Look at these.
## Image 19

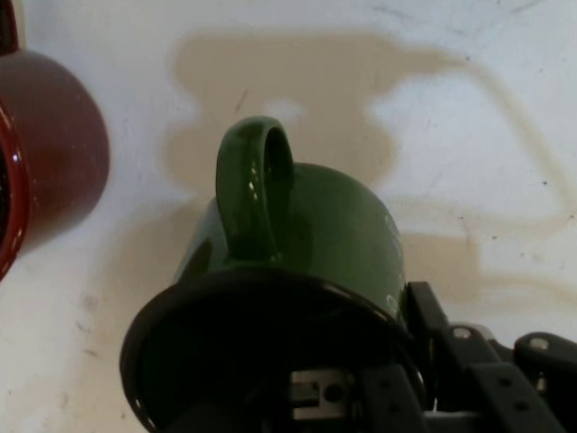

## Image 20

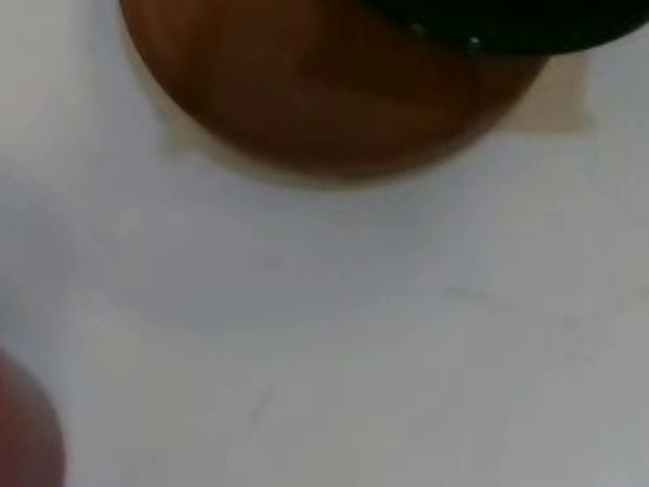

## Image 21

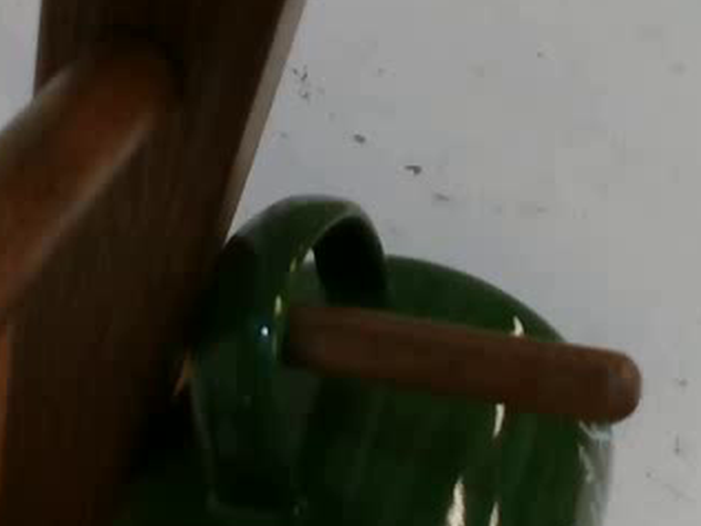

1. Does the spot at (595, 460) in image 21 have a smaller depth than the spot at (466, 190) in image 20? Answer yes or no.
Yes
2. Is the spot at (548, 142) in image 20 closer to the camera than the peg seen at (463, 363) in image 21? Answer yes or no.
No
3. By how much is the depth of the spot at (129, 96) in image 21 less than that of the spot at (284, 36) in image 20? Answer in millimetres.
364mm
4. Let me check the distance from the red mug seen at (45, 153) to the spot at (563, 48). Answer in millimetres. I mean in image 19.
210mm
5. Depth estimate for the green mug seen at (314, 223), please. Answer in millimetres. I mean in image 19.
160mm
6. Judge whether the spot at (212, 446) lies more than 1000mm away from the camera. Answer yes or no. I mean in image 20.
No
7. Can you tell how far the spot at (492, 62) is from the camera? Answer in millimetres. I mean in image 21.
423mm
